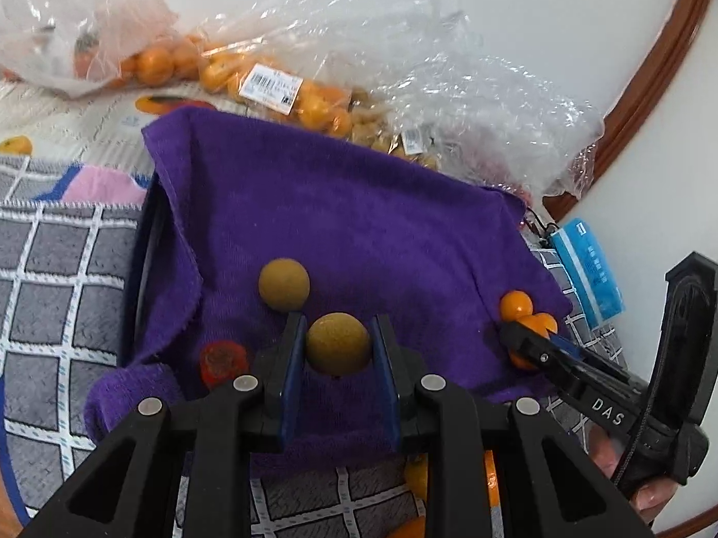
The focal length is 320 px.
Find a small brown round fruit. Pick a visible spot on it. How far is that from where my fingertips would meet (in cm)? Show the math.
Where the fingertips would meet: pixel (336, 326), depth ≈ 13.1 cm
Small brown round fruit: pixel (339, 342), depth ≈ 10.6 cm
Forward = object depth − fingertip depth = 10.6 − 13.1 = -2.5 cm
Right of the fingertips ≈ 0.1 cm
Down from the fingertips ≈ 0.0 cm
Total distance = √(forward² + right² + down²) = √((-2.5)² + 0.1² + 0.0²) = 2.5 cm
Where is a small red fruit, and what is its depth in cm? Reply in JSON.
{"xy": [223, 362], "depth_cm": 11.4}
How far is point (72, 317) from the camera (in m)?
0.10
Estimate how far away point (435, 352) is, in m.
0.19
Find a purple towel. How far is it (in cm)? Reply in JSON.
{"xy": [343, 215], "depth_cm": 23.5}
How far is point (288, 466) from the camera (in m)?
0.10
